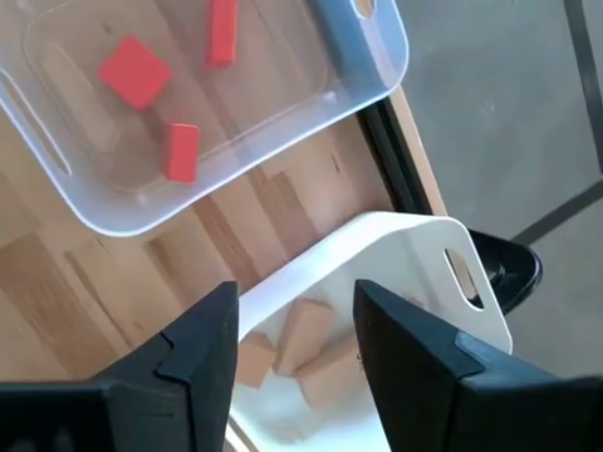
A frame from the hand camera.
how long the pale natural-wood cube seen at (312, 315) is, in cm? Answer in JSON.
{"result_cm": 6.3}
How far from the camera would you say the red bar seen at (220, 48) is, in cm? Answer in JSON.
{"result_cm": 24.3}
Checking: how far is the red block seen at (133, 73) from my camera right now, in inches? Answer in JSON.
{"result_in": 9.1}
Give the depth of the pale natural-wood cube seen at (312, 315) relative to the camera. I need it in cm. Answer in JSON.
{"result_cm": 32.1}
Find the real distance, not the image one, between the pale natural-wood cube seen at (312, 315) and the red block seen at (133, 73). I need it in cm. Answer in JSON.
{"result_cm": 21.3}
